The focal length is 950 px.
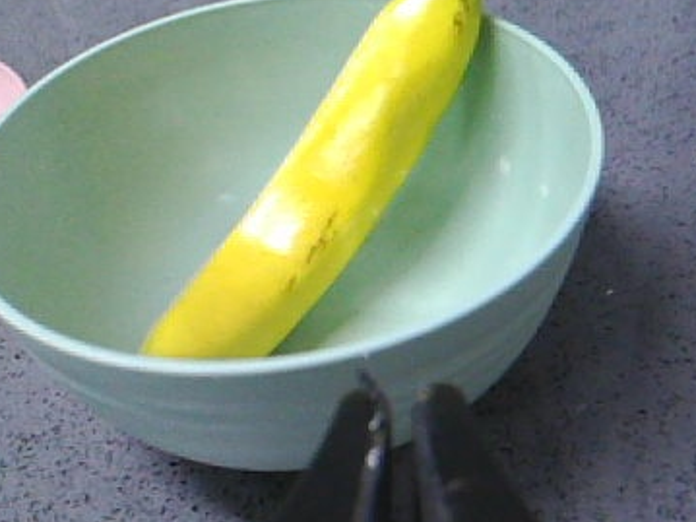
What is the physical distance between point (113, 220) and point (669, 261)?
215mm

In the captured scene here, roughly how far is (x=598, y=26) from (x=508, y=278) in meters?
0.331

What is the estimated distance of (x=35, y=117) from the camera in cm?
33.2

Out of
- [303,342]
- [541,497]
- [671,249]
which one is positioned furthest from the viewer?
[671,249]

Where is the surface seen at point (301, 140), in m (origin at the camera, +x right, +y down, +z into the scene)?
(-0.017, -0.043, 0.337)

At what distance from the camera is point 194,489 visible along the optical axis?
313mm

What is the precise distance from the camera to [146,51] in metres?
0.360

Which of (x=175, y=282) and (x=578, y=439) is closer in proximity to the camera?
(x=578, y=439)

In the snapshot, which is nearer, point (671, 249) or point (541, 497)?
point (541, 497)

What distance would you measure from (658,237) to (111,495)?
228 mm

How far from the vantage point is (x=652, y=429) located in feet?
1.023

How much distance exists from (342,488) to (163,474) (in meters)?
0.242

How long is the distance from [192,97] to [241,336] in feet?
0.353

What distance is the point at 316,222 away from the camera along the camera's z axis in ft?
1.068

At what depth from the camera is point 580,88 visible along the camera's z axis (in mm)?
296

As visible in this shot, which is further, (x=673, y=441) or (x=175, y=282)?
(x=175, y=282)

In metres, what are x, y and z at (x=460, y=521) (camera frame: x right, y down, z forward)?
(0.010, 0.022, 0.083)

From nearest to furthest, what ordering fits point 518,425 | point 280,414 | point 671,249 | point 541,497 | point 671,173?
point 280,414
point 541,497
point 518,425
point 671,249
point 671,173

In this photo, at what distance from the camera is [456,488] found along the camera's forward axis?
89 mm

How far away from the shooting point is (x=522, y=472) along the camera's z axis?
0.305 metres

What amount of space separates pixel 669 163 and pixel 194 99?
21.0 centimetres

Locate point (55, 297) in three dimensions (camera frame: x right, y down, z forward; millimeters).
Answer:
(-94, 12, 313)

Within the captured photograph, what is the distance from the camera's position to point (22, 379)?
0.360 metres
